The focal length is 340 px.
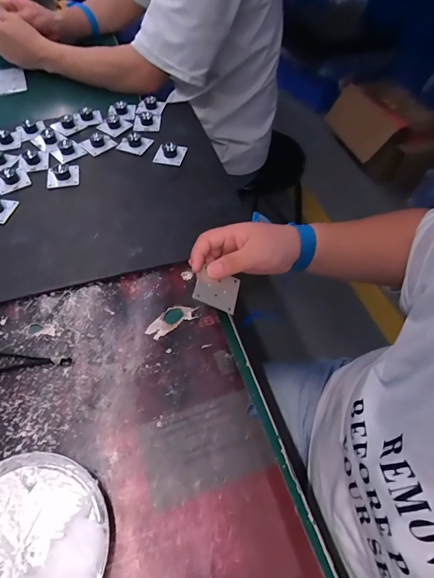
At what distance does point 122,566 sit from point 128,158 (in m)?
0.49

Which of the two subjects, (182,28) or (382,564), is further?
(182,28)

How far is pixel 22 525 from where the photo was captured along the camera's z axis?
26.3 centimetres

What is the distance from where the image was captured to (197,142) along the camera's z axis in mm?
534

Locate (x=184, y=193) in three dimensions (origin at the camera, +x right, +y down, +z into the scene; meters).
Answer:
(-0.045, -0.133, 0.475)

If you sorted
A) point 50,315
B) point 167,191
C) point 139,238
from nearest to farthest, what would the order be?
point 50,315 → point 139,238 → point 167,191

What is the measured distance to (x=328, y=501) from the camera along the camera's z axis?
0.37 meters

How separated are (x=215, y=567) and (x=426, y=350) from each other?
0.22 metres

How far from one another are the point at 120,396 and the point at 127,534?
0.350 feet

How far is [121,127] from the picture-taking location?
1.834 feet

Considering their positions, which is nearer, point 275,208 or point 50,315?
point 50,315

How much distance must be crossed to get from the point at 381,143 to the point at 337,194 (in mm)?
1003

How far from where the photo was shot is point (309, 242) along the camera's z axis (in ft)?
1.22

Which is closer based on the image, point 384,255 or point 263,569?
point 263,569

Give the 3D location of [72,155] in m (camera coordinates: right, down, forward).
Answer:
(-0.215, -0.198, 0.510)

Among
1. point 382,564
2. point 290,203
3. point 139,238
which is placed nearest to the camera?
point 382,564

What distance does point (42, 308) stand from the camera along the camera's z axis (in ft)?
1.21

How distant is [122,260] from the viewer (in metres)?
0.40

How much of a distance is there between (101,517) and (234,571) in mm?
106

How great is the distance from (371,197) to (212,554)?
1.37m

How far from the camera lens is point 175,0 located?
0.55 meters

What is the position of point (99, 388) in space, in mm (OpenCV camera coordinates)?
(-111, 94, 323)

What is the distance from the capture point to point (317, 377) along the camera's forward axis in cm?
50.7
